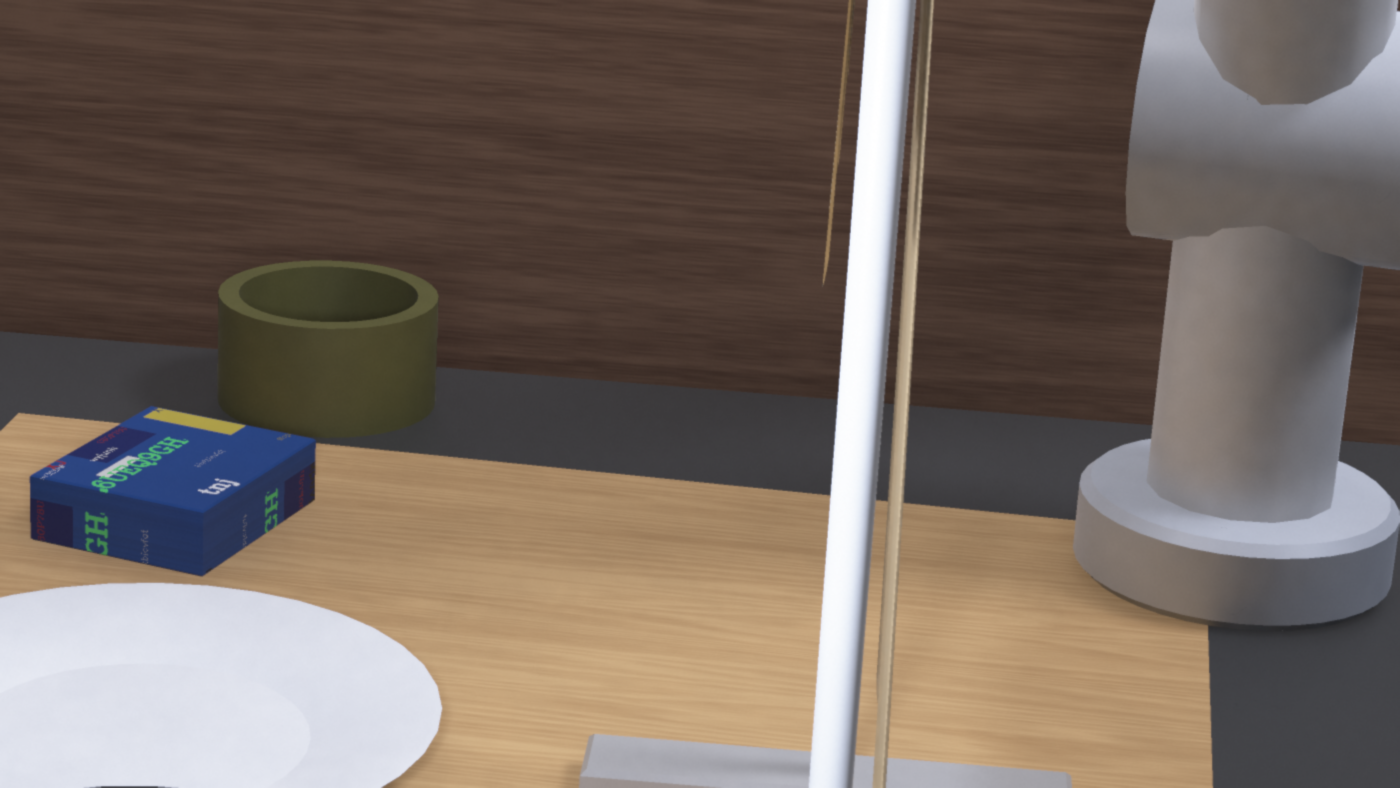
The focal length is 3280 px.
Input: The surface at (191, 461) is how far from the box seen at (173, 490)? I need it in m. Digits only.
Output: 0.03
Input: Which is nearer to the camera, would you say: the surface at (927, 778) or the surface at (1022, 245)?
Output: surface at (927, 778)
Input: camera to the surface at (1347, 417) longer than camera to the box seen at (173, 490)? (yes/no)
Output: yes
Input: How far back from the lens is the surface at (191, 461)? I need it in m. Digits only.
Output: 1.26
Input: How far apart are the surface at (390, 722) and the surface at (1347, 417) in real space, point to point? I need it in m. Digits only.
Output: 0.77
Input: Which has the lower depth value, the surface at (390, 722) or the surface at (115, 357)?
Output: surface at (390, 722)
